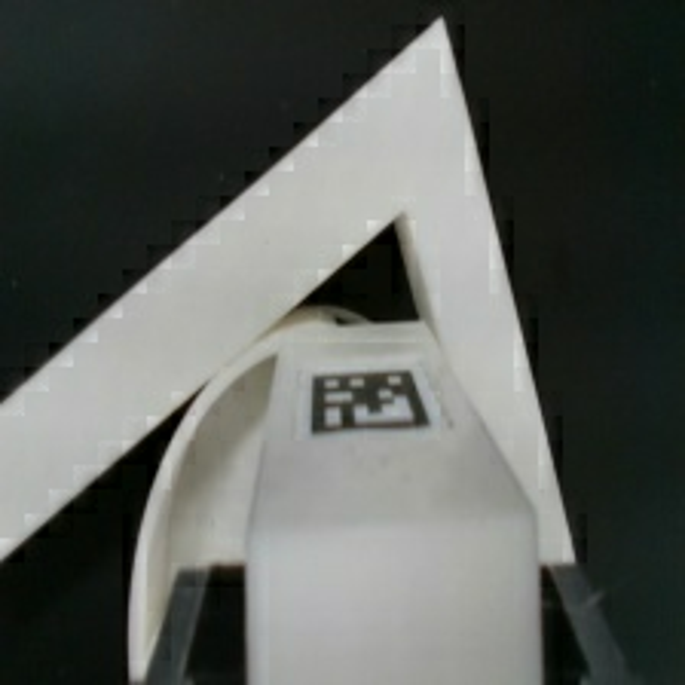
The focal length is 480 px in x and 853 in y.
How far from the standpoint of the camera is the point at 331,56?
0.15 metres

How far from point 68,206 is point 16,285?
2.1cm

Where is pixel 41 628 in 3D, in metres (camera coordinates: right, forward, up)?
(-0.100, 0.158, -0.054)

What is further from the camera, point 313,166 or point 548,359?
point 548,359

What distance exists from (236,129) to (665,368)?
147 mm

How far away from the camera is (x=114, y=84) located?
144mm

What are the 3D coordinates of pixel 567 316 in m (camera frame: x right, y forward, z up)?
(0.072, 0.159, 0.004)

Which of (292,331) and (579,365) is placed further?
(579,365)

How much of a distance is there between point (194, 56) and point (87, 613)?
0.349ft

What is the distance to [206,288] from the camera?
12.3 centimetres

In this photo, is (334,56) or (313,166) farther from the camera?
(334,56)

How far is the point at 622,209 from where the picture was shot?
6.17 inches

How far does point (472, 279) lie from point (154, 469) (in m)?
0.10

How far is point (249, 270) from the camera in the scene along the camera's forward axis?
0.404 feet

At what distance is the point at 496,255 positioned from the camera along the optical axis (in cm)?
12.6

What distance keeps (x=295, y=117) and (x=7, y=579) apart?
125 mm

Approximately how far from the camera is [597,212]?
0.513ft

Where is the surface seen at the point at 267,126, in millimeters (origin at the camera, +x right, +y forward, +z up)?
(-24, 148, 36)

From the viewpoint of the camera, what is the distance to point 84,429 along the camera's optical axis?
125 mm

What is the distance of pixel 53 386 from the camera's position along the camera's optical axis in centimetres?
12.3

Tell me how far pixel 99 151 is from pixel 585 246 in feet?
0.50
